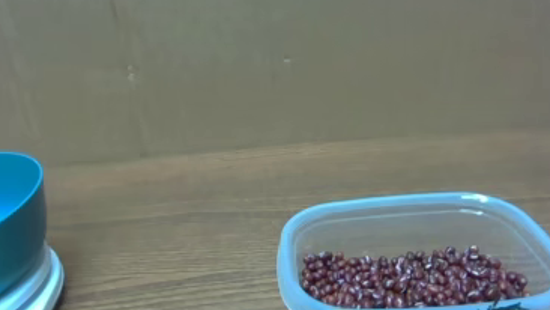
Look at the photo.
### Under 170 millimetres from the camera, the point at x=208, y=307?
No.

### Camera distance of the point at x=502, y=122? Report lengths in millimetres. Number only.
630

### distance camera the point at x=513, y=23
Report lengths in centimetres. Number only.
58

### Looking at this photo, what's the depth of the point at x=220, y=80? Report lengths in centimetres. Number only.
60

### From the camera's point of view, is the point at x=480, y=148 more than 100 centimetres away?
No.

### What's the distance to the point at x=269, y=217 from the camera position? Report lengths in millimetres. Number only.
481

